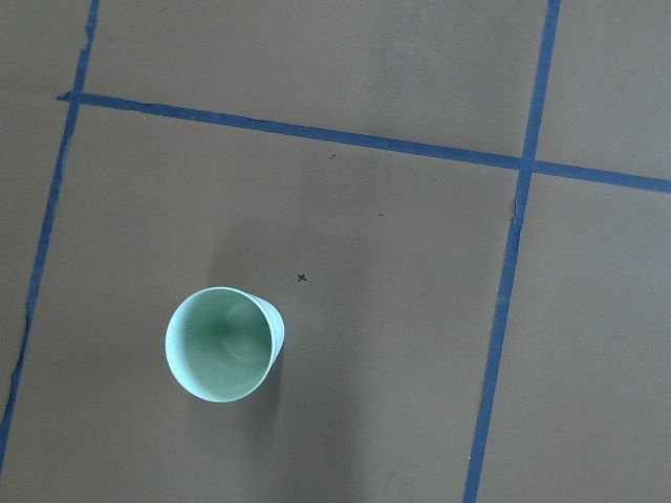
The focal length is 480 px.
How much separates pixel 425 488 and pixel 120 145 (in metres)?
0.392

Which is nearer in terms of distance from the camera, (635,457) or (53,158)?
(635,457)

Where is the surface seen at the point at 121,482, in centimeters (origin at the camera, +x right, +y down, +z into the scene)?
(-18.4, 19.9, 41.3)

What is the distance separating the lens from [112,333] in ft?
1.384

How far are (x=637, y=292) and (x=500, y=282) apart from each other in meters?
0.107

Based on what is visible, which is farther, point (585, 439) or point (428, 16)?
point (428, 16)

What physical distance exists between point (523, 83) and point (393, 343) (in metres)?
0.241

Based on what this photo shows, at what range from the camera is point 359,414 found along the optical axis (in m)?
0.398

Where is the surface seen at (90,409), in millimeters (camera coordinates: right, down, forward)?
(-213, 138, 419)

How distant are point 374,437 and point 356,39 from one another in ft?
1.103

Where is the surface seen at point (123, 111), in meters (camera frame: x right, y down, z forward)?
(-0.191, -0.124, 0.434)

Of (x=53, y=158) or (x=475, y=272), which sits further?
(x=53, y=158)

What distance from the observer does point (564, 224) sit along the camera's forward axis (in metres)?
0.393

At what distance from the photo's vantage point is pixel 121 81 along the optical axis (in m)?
0.436

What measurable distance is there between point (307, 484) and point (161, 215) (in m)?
0.259

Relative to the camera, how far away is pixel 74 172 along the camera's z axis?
17.10 inches

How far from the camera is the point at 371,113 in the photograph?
0.413 metres

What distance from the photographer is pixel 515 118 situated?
402 millimetres

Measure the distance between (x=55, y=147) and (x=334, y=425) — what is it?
35.0 cm

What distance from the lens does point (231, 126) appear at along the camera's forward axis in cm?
42.4

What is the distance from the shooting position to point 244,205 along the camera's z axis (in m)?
0.418
